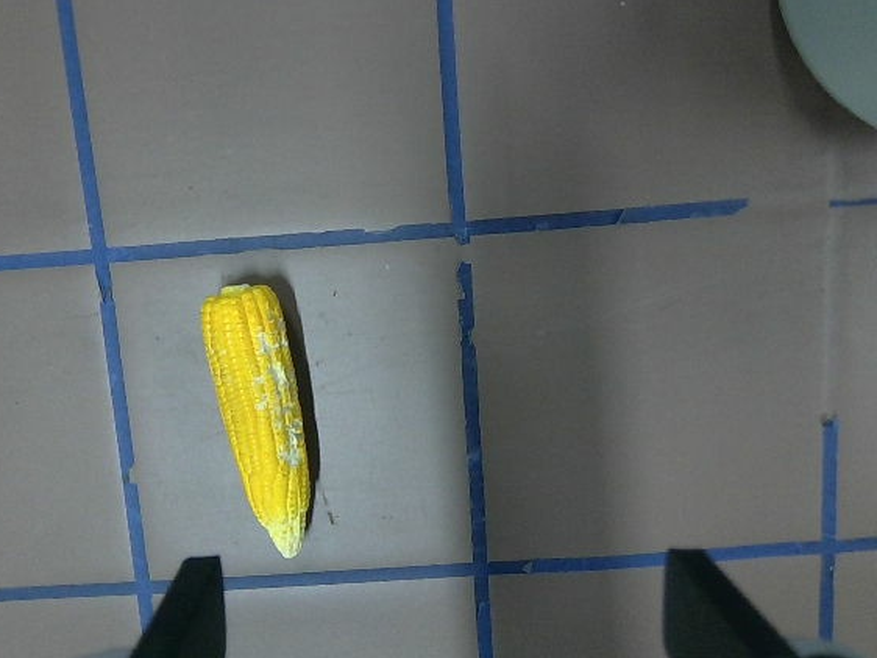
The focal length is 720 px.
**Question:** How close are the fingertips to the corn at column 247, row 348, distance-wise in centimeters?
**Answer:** About 29.6 cm.

